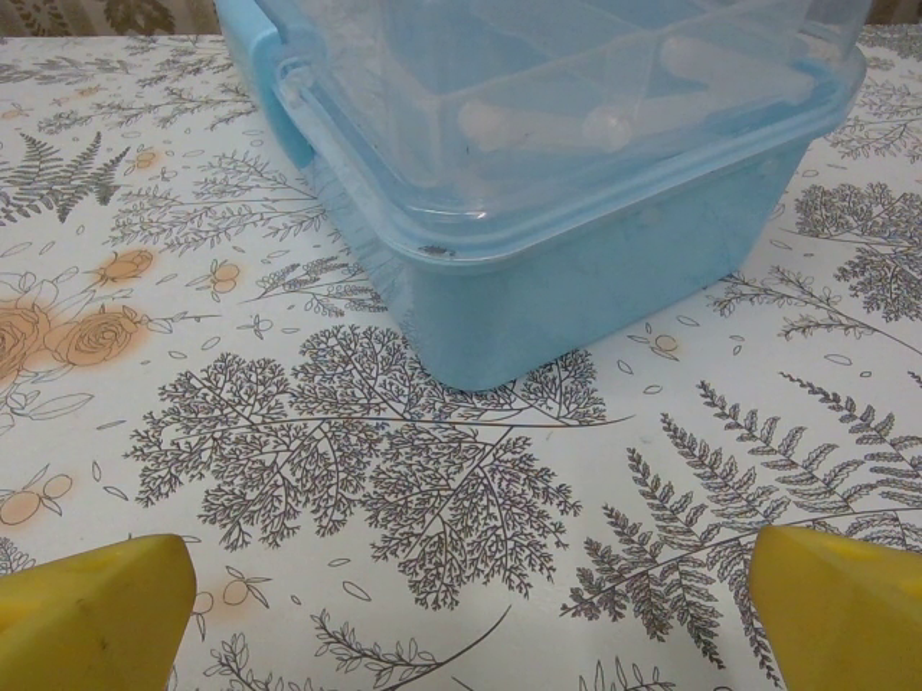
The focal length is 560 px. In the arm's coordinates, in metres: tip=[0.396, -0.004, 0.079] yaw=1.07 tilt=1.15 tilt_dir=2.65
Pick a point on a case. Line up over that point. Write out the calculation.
Case: pixel (576, 187)
Where the gripper would land: (479, 649)
Error right in the image ≈ 0.029 m
Error up in the image ≈ 0.085 m
Image right, in the arm's axes = (cos(yaw), sin(yaw)) = (cos(1.07), sin(1.07)) = (0.480, 0.877)
Image up, in the arm's axes = (-sin(yaw), cos(yaw)) = (-0.877, 0.480)
Move = error right · image right + error up · image up = 0.029 · (0.480, 0.877) + 0.085 · (-0.877, 0.480) = (-0.061, 0.066) m
Goal = tip + move = (0.396, -0.004) + (-0.061, 0.066) = (0.335, 0.062) m
Length of the move = √((-0.061)² + 0.066²) = 0.090 m
Already lined up (within 0.02 m)? 0.090 ≥ 0.02, so no
